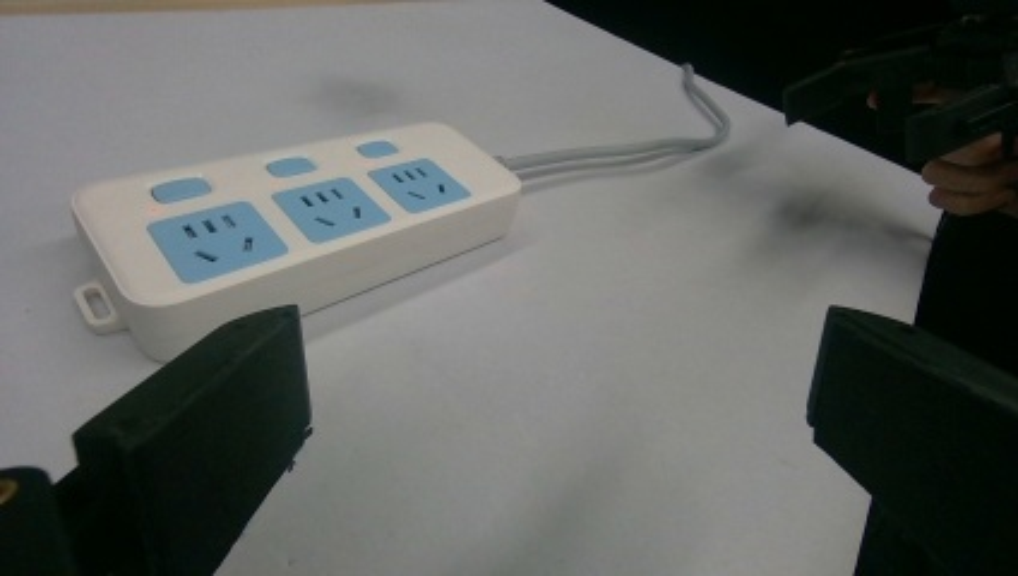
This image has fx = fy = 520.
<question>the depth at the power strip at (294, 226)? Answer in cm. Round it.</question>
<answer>19 cm or so.</answer>
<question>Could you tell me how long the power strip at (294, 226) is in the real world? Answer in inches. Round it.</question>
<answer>Best guess, 6 in.</answer>
